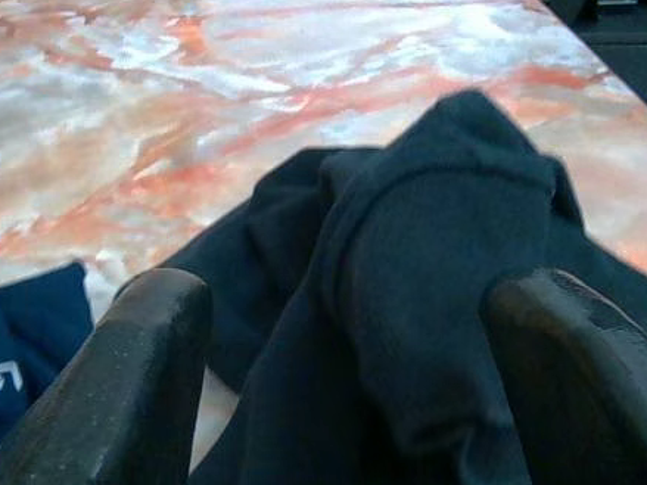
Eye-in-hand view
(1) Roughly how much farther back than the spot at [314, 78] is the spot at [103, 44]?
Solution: about 8.5 cm
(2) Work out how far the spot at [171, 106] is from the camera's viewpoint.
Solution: about 44.1 cm
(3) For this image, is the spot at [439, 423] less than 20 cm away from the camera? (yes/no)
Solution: yes
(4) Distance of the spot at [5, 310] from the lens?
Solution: about 22.3 cm
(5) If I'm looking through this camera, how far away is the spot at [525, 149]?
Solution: about 17.3 cm
